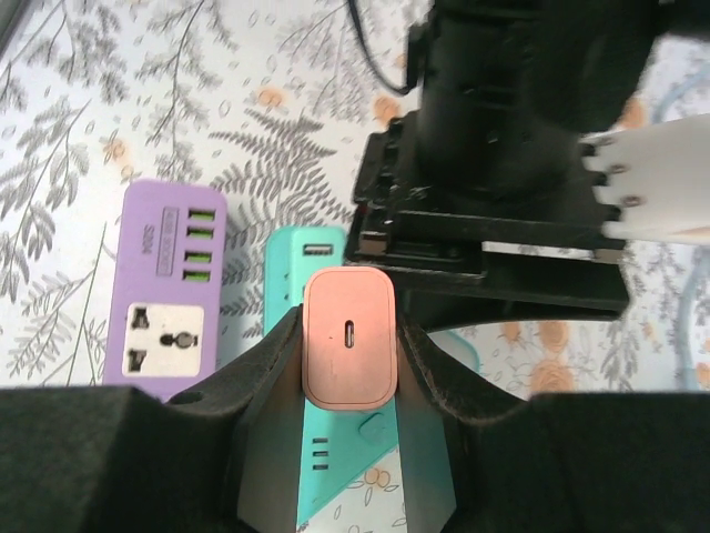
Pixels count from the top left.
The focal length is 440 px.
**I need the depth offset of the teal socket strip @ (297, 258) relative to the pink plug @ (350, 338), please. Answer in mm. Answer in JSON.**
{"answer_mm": 91}

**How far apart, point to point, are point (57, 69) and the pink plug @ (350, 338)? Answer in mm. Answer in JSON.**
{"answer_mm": 234}

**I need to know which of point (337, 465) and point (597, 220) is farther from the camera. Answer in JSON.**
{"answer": "point (337, 465)"}

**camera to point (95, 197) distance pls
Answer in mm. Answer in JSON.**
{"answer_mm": 233}

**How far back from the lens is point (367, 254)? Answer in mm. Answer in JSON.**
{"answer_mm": 157}

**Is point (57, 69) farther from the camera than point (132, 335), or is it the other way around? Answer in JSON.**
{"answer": "point (57, 69)"}

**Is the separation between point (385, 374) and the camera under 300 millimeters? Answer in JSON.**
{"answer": true}

